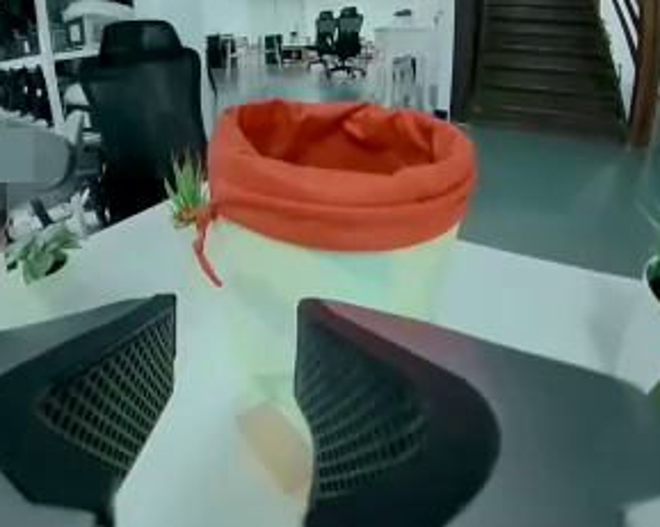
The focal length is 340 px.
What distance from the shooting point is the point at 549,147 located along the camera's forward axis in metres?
2.15

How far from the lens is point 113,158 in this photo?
117.0 cm

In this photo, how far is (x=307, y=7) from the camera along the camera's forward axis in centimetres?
463.6

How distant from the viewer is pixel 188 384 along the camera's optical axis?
0.28 m

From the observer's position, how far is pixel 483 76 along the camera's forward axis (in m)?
2.57

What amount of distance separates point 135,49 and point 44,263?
1196mm

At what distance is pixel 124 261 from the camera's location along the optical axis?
390 millimetres

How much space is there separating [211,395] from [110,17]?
1602 millimetres

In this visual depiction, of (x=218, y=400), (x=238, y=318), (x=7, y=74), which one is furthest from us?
(x=7, y=74)

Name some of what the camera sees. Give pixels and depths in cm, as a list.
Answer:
- loose block [272,441]: 24.0 cm

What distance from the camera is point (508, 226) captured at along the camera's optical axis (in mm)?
1461

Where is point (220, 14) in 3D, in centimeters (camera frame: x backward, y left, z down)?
(-441.4, 168.1, -399.6)

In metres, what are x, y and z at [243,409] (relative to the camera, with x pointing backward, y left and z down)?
(-0.270, 0.061, 0.114)

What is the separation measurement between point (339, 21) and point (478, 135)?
3.05m

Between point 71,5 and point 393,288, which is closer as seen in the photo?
point 393,288

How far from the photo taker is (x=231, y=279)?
224 mm

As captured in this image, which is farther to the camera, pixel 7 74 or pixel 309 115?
pixel 7 74

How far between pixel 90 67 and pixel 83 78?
0.180 feet
